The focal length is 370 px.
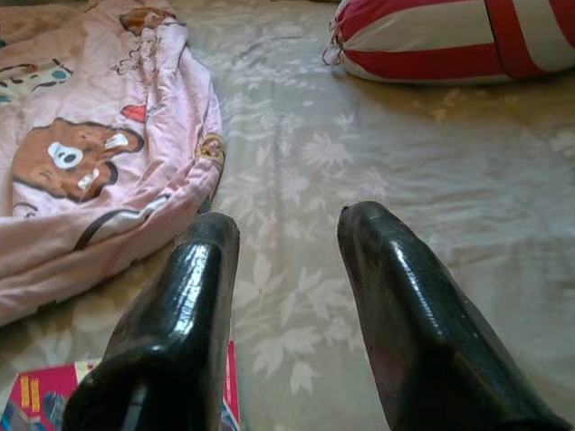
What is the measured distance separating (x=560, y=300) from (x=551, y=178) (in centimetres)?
22.6

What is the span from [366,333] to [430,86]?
762mm

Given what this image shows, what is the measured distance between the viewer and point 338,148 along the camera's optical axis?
60.2cm

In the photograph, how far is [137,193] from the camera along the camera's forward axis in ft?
1.580

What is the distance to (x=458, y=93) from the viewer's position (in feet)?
2.354

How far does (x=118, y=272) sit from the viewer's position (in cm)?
42.6

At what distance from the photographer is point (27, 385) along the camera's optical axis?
0.333 metres

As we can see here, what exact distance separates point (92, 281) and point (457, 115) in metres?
0.646

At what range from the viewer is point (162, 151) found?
0.551m

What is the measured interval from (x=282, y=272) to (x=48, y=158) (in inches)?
15.93

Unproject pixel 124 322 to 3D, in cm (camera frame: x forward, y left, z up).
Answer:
(6.4, 2.9, -1.9)

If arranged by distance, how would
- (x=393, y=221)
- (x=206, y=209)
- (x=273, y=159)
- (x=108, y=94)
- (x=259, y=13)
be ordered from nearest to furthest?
(x=393, y=221) → (x=206, y=209) → (x=273, y=159) → (x=108, y=94) → (x=259, y=13)

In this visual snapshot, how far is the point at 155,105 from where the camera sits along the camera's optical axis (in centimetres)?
65.1

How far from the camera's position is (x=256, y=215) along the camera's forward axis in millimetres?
495

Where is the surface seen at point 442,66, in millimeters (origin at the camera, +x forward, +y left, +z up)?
(673, -289, 279)

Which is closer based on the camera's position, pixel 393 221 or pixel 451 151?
pixel 393 221

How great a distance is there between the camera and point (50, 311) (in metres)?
0.390

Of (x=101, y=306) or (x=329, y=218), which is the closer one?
(x=101, y=306)

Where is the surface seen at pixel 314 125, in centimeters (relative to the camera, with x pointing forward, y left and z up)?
(65.0, -4.8, 16.2)

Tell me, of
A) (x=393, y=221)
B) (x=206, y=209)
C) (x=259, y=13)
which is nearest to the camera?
(x=393, y=221)

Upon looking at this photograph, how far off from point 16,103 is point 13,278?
0.469m
